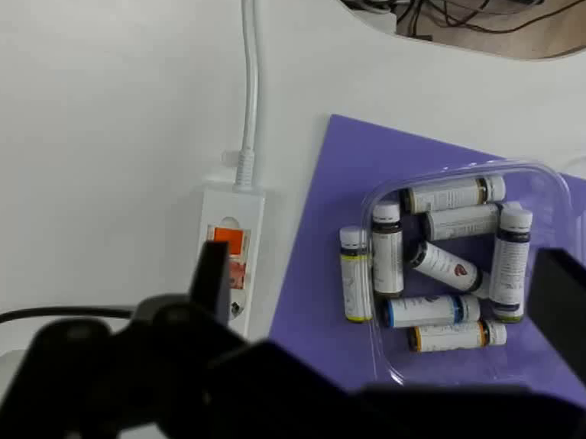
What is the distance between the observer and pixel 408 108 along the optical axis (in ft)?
1.469

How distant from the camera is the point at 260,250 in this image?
471mm

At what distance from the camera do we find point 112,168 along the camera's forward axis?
447mm

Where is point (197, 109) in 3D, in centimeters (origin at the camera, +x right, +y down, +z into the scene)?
(-7.6, -8.7, 43.9)

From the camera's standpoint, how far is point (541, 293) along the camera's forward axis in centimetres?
15.7

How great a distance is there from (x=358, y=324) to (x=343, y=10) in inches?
10.25

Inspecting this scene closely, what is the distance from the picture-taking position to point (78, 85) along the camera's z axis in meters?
0.430

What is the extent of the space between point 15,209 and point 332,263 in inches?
10.42

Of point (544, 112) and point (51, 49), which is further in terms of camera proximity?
point (544, 112)

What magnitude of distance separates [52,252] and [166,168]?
12.0 centimetres

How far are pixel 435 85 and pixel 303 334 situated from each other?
23.5 centimetres

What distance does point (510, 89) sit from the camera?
1.467 feet

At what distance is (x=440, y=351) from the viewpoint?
0.495 m

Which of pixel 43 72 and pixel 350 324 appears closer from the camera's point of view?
pixel 43 72

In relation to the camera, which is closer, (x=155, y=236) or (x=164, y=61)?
(x=164, y=61)

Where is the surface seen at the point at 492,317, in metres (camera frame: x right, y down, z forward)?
(0.169, 0.083, 0.484)

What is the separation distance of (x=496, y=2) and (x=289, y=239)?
91.1cm

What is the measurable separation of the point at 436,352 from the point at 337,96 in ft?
0.777

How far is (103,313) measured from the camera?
0.475 meters

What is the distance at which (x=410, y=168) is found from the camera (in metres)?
0.458

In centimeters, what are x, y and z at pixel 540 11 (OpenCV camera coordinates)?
(50.6, -42.7, 115.0)
